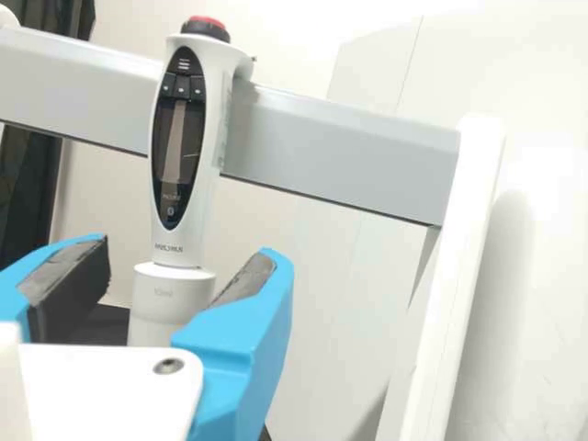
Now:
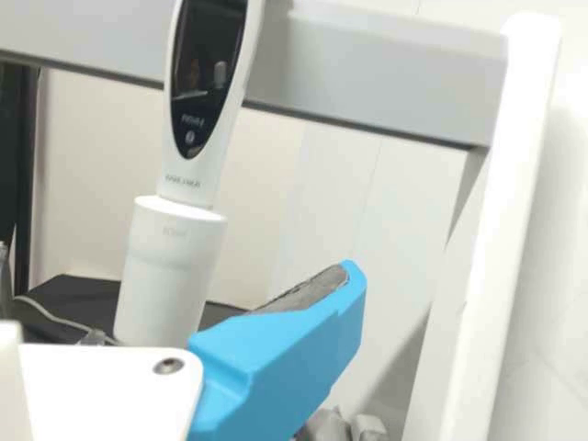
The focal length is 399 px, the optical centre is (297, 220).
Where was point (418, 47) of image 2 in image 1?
[379, 139]
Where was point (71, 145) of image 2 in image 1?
[92, 176]
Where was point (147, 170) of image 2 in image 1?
hidden
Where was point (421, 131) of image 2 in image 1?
[381, 210]
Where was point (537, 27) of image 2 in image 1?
[485, 125]
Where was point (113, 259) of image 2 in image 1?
[123, 286]
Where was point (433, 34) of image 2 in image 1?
[393, 128]
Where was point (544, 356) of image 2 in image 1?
[497, 419]
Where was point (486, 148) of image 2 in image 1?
[439, 227]
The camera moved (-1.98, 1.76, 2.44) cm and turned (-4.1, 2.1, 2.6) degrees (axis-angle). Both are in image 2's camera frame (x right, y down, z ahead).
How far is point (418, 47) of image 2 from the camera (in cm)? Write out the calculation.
Same point in image 1: (379, 139)
Lens distortion: small
Corrected for the turn = (379, 139) rotated by (4.1, -2.1, -2.6) degrees = (361, 106)
Parallax in y = 106 − 47 = 59 px
Pixels from centre = 106 − 220 = -114 px
Depth = (focal length × move down − pixels from centre × move ahead) / parallax = (399 × 1.76 − (-114) × 2.44) / 59 = (702.24 − (-278.16)) / 59 = 980.4 / 59 = 16.6 cm
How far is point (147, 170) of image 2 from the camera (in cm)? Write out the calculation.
Same point in image 1: hidden, so can't triangulate
Depth ≈ 87.3 cm
